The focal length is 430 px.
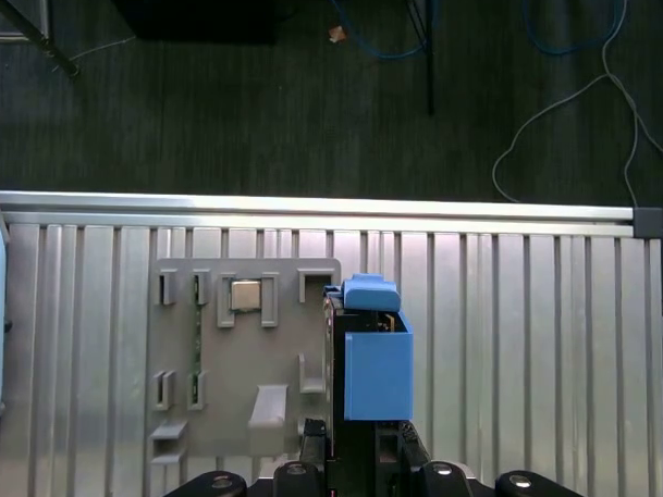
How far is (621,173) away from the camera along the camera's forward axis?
139.1 centimetres

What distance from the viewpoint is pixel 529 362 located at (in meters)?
0.506

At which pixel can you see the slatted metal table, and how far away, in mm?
[530, 346], 507 mm

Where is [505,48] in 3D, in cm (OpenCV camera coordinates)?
(56.5, -65.0, 138.4)

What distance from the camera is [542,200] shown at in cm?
136.4

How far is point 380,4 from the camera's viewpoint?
53.38 inches

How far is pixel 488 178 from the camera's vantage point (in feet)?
4.438

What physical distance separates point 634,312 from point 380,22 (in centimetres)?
117.1

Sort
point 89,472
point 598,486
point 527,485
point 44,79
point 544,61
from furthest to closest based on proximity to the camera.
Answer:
point 544,61 → point 44,79 → point 598,486 → point 89,472 → point 527,485

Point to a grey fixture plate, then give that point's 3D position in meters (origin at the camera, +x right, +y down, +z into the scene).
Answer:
(231, 355), at (-0.110, 0.117, 0.471)

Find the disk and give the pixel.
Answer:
[376, 361]

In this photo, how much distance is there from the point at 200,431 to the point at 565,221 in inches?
19.28

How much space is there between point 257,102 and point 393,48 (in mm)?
462

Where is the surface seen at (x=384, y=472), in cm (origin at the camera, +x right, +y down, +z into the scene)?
(1.6, 6.5, 12.4)

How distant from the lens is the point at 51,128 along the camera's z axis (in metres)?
1.268

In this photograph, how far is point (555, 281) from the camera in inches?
20.26

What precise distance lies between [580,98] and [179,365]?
148.9 cm

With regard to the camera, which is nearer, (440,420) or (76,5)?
(440,420)

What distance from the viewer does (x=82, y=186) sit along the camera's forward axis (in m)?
1.263

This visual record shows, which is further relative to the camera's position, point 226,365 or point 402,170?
point 402,170
